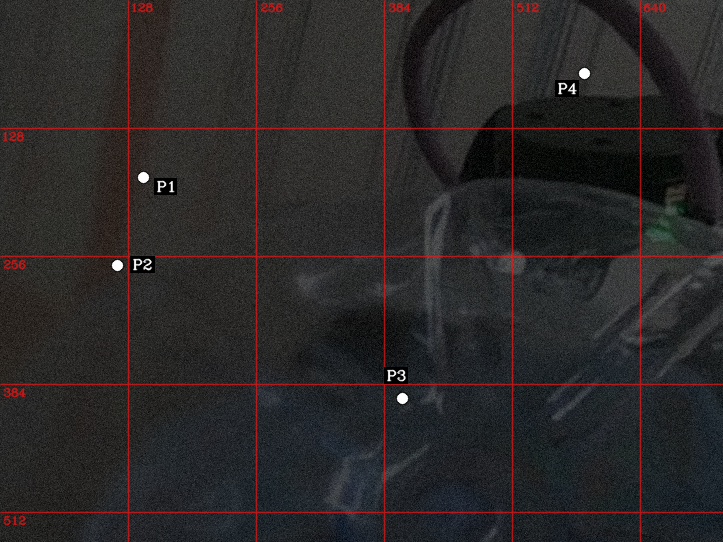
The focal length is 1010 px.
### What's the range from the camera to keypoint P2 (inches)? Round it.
33 inches

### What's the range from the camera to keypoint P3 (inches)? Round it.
3 inches

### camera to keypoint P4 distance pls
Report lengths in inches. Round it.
29 inches

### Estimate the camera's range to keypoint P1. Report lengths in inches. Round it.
32 inches

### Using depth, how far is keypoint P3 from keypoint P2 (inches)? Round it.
30 inches

